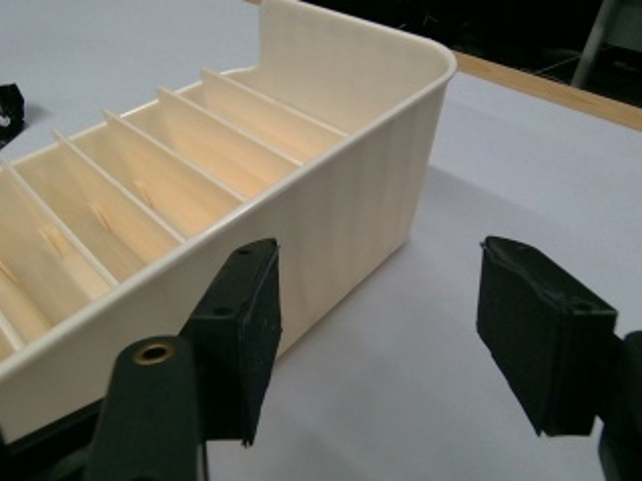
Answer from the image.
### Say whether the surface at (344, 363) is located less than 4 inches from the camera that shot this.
no

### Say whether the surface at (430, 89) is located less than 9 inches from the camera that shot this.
yes

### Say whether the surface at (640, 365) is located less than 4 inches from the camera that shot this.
yes

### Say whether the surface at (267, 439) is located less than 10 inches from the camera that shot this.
yes

